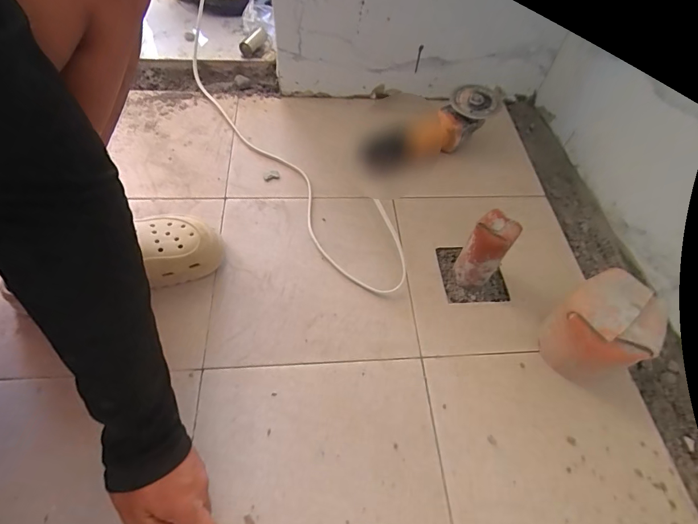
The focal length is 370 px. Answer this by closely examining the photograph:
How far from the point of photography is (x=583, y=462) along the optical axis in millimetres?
461

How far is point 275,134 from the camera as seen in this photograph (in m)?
0.722

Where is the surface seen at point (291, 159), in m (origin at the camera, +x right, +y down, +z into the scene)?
(-0.109, -0.193, 0.696)

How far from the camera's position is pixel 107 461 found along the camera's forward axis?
1.098 ft

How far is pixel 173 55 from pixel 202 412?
748mm

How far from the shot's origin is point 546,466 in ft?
1.497

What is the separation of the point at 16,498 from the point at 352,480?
36.9 centimetres

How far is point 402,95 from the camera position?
0.831m

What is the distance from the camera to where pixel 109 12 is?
0.889 feet

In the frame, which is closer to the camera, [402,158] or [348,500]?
[348,500]

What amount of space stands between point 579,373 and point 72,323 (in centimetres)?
56.3

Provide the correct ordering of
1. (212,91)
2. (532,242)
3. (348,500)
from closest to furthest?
(348,500)
(532,242)
(212,91)

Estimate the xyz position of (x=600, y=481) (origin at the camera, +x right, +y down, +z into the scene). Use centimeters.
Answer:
(30.6, 26.7, 45.0)

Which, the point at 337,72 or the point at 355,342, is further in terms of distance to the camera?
the point at 337,72

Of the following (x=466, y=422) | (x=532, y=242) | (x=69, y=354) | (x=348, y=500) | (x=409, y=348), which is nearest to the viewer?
(x=69, y=354)

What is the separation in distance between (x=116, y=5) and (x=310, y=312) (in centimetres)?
39.7

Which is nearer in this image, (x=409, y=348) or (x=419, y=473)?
(x=419, y=473)

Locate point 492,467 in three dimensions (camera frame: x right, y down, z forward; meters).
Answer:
(0.175, 0.252, 0.452)

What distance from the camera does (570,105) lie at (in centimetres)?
75.4

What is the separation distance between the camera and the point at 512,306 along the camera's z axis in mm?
577

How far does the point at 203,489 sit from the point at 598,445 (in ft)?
1.558

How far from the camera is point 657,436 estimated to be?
479 millimetres

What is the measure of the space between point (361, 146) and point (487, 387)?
1.481ft
